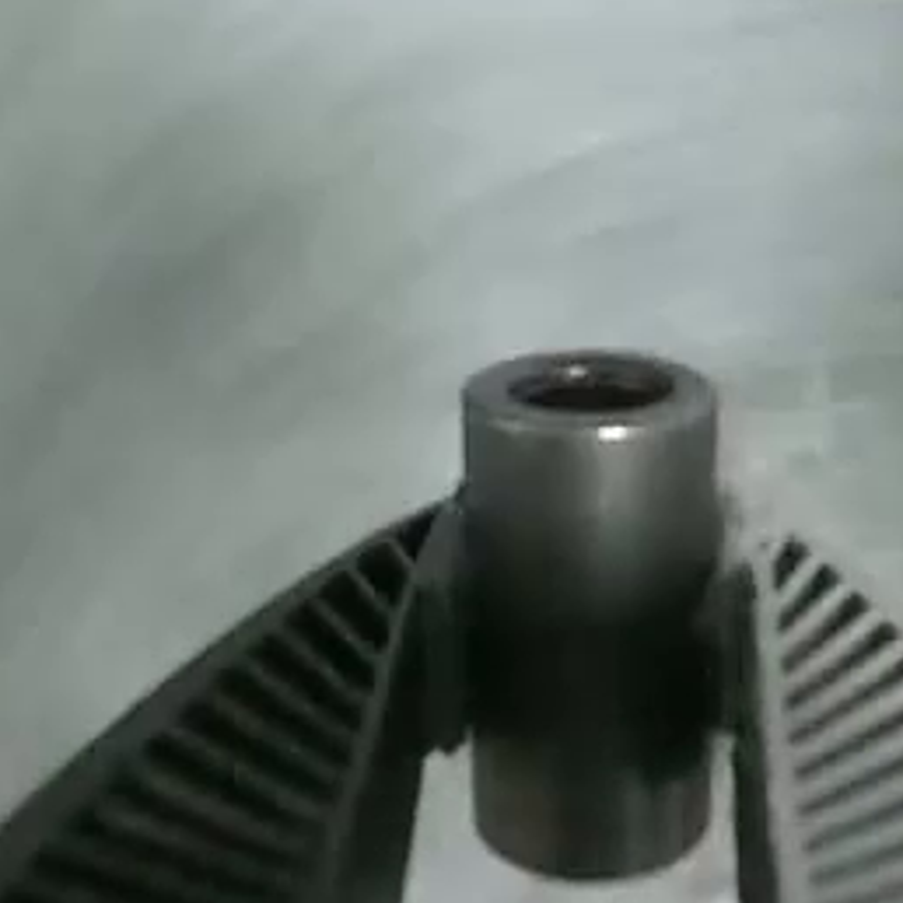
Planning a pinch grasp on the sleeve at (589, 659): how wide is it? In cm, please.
That'd be about 2.1 centimeters.
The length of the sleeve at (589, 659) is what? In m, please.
It measures roughly 0.042 meters.
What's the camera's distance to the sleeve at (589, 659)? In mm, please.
121 millimeters or so.
